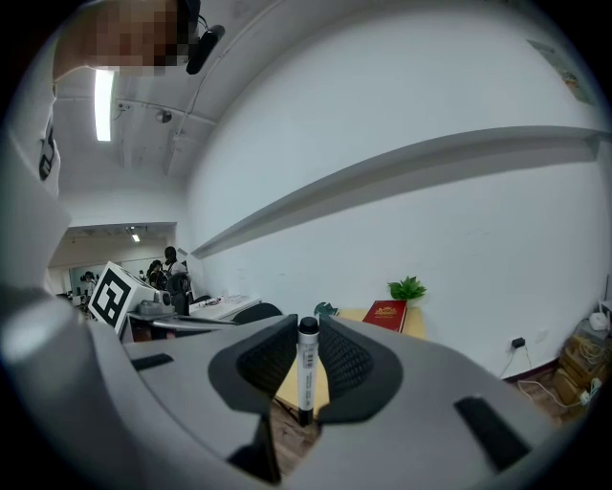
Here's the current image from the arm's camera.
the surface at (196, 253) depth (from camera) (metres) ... 2.355
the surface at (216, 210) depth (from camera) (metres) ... 1.455
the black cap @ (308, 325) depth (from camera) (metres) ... 0.104
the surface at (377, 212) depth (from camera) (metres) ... 0.717
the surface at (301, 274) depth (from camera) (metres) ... 1.040
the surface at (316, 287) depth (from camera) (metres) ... 0.973
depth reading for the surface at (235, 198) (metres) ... 1.194
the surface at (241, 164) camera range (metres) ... 1.127
